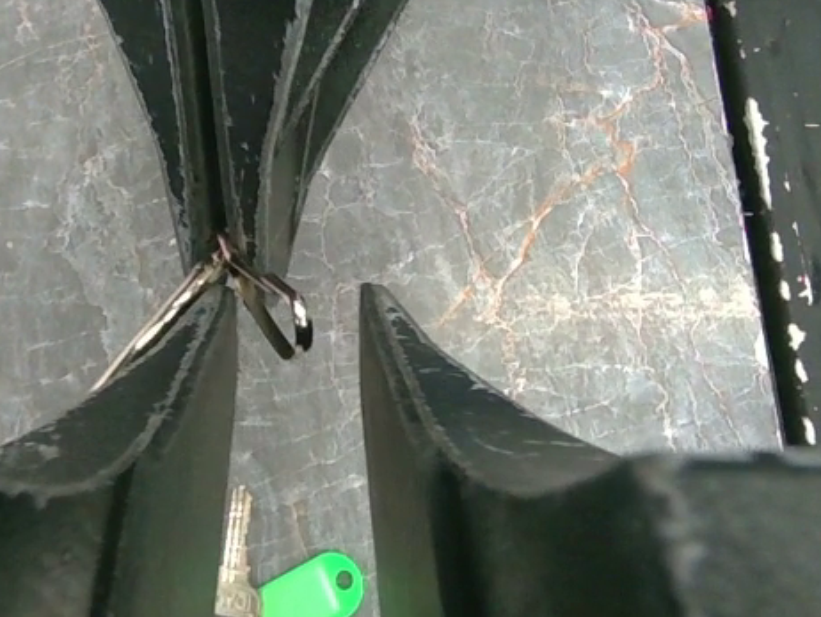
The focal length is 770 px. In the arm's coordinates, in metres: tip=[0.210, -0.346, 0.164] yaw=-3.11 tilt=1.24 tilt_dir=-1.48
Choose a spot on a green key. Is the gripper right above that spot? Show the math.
Green key: pixel (311, 596)
Going straight down, the gripper lands at: (295, 303)
Offset right in the picture: about -0.022 m, after correcting for the viewing angle (in raw pixels, the point is right of the landing spot)
Offset up in the picture: about -0.069 m
Picture right, in the arm's axes = (cos(yaw), sin(yaw)) = (cos(-3.11), sin(-3.11)) = (-1.000, -0.032)
Picture up, in the arm's axes = (-sin(yaw), cos(yaw)) = (0.032, -1.000)
Move = offset right * picture right + offset up * picture up = -0.022 * (-1.000, -0.032) + (-0.069) * (0.032, -1.000) = (0.020, 0.070) m
Goal = tip + move = (0.210, -0.346) + (0.020, 0.070) = (0.230, -0.276) m
Length of the move = sqrt(0.020^2 + 0.070^2) = 0.073 m
Lined up (within 0.02 m)? 0.073 >= 0.02, so no
